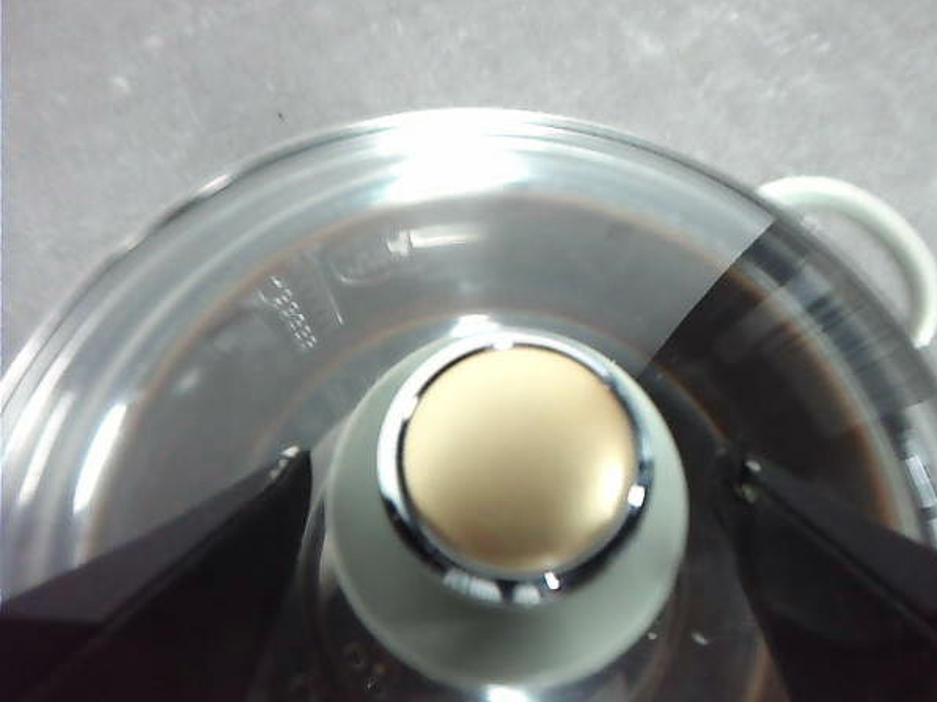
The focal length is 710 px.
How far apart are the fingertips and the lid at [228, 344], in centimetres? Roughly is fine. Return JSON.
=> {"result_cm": 11}
